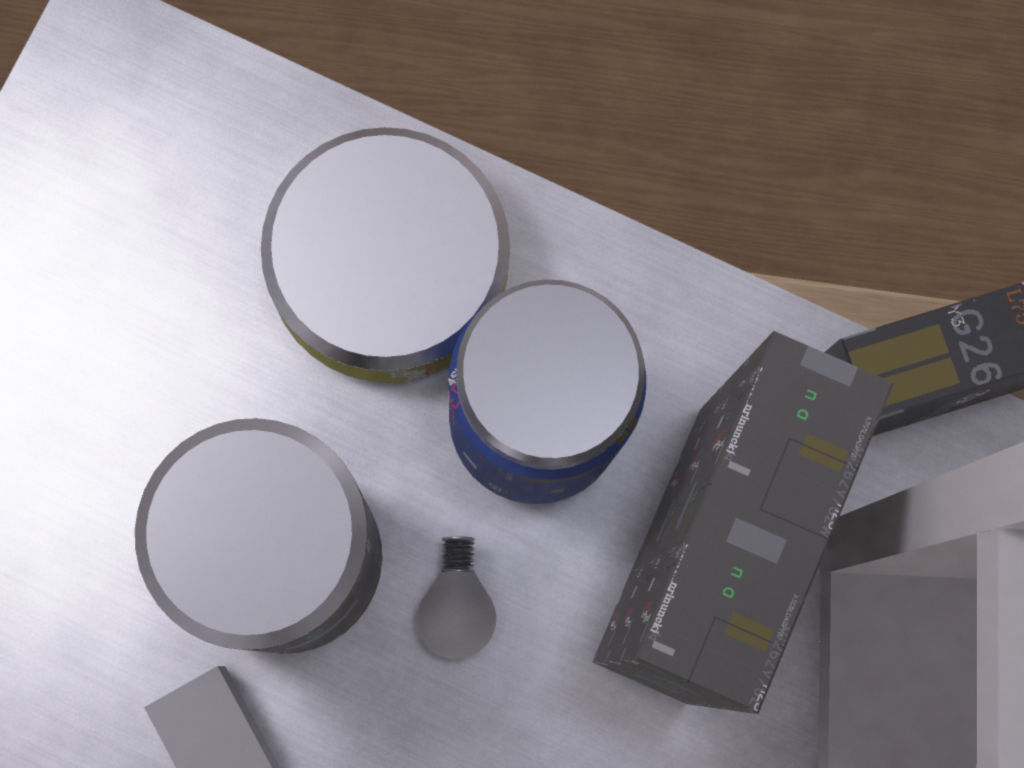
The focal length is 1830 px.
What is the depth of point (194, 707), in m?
0.608
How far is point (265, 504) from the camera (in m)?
0.520
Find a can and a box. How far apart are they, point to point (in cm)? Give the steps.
Can: pixel (383, 252), depth ≈ 62.1 cm
Box: pixel (744, 527), depth ≈ 49.2 cm
Offset in the image plane ≈ 13.4 cm
Depth offset = 62.1 − 49.2 = 12.9 cm
Straight-line distance = √(offset in the image plane² + depth offset²) = √(13.4² + 12.9²) = 18.6 cm
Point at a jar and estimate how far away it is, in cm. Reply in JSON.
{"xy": [544, 390], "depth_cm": 54.2}
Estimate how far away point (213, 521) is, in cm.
51.9
